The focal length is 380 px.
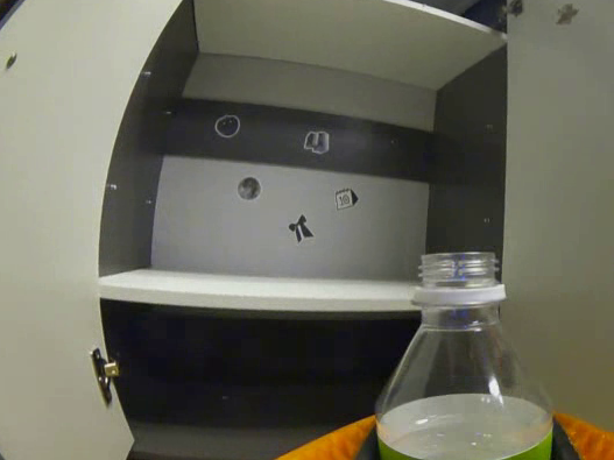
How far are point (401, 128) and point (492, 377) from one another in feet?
2.180

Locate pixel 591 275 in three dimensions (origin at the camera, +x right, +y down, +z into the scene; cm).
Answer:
(26.2, 5.0, 27.2)

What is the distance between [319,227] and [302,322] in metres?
0.188

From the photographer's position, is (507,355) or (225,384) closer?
(507,355)

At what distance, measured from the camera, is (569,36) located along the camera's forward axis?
0.309 m

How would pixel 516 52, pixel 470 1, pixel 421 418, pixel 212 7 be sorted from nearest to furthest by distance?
1. pixel 421 418
2. pixel 516 52
3. pixel 212 7
4. pixel 470 1

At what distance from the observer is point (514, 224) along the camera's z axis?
0.399 meters

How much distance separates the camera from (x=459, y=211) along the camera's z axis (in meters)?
0.558

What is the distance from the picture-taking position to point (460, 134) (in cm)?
57.4

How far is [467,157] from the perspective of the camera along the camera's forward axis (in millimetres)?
545

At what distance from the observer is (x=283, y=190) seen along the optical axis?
25.73 inches

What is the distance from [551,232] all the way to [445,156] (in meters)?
0.331

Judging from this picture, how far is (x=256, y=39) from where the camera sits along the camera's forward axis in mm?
588

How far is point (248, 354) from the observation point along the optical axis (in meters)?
0.629

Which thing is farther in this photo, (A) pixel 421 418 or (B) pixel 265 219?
(B) pixel 265 219

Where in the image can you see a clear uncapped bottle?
(463, 366)

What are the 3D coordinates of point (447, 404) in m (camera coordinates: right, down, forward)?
(0.037, 0.060, 0.094)

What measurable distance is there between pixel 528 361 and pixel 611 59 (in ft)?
1.321
